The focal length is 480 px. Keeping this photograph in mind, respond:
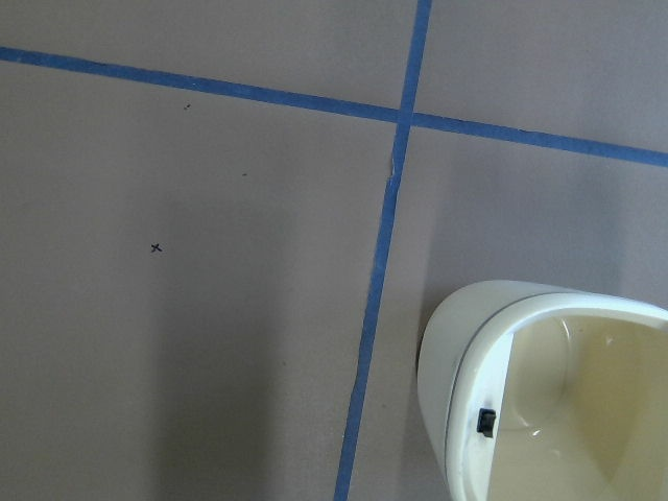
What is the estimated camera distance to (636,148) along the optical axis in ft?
1.17

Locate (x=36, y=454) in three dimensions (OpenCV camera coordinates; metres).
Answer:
(-0.228, 0.157, 0.366)

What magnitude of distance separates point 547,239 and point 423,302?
0.10 meters

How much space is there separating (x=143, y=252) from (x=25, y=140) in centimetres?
12.0

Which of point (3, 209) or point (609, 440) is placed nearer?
point (609, 440)

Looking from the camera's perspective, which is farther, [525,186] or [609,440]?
[525,186]

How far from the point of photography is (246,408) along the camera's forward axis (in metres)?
0.36

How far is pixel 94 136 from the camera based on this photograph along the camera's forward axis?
0.36m

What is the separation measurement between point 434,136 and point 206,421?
0.899 feet

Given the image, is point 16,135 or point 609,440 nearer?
point 609,440

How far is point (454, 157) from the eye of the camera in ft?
1.17

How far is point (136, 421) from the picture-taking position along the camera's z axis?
365mm

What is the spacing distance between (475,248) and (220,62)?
234 millimetres

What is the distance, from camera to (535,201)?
0.36 m

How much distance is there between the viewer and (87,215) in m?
0.36

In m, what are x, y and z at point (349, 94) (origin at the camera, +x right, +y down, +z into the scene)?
(0.010, -0.114, 0.356)

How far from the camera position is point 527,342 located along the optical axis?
35.6 centimetres

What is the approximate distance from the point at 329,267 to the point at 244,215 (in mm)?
74

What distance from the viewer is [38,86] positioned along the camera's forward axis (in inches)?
14.03

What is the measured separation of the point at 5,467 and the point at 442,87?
1.435 ft

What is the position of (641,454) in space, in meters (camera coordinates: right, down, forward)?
(0.183, 0.123, 0.287)
